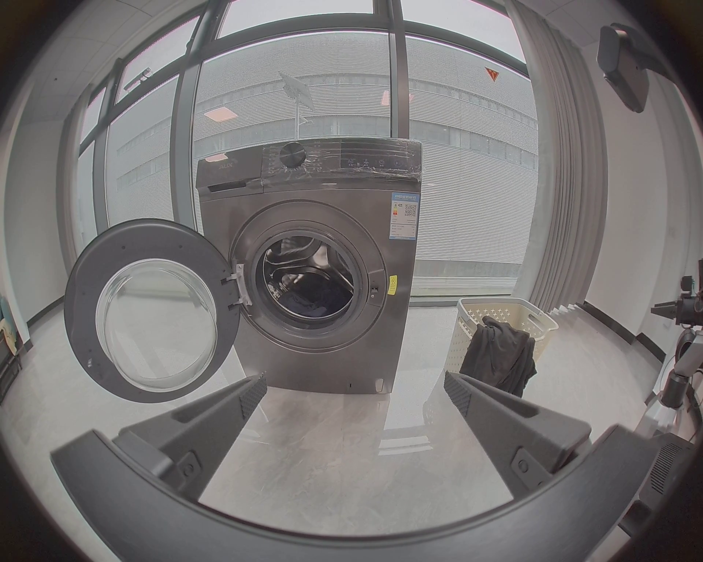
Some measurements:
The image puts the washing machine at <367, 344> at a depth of 57 cm.
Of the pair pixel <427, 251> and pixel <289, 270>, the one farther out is pixel <427, 251>.
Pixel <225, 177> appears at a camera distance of 39 cm.
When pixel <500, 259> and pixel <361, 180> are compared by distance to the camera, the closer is pixel <361, 180>.
